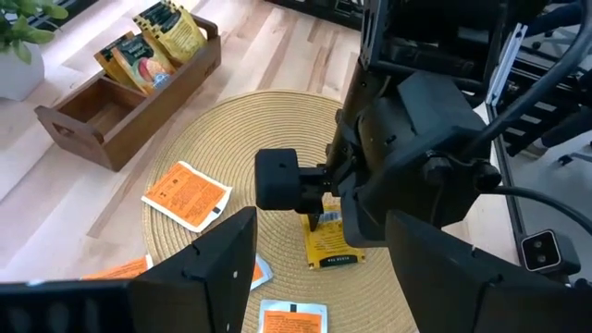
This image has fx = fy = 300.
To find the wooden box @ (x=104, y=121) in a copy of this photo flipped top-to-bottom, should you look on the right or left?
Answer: left
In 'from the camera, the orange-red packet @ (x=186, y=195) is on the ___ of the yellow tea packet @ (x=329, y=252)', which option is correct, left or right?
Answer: left
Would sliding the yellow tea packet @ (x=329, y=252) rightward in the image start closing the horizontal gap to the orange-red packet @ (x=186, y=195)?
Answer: no
